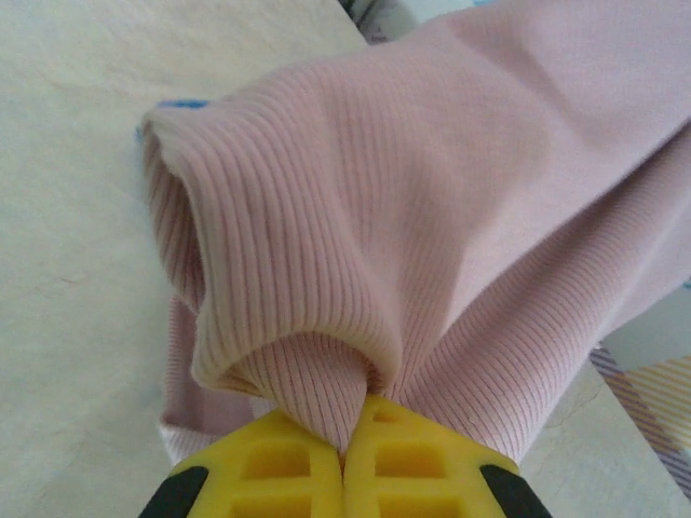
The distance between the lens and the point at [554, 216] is 11 cm.
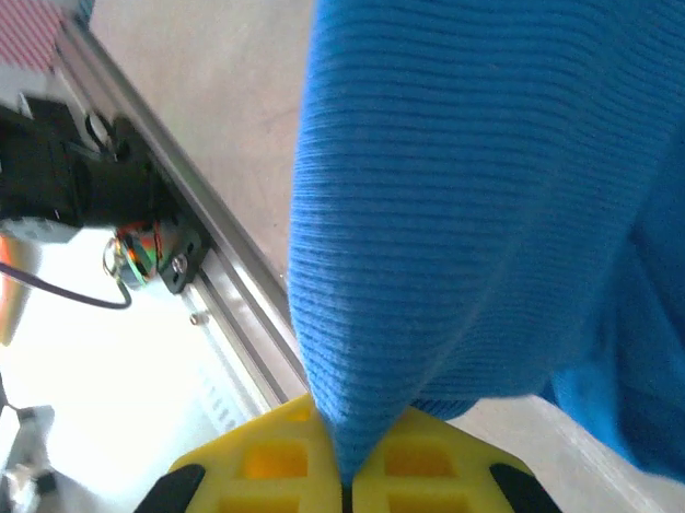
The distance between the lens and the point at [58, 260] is 56 cm.
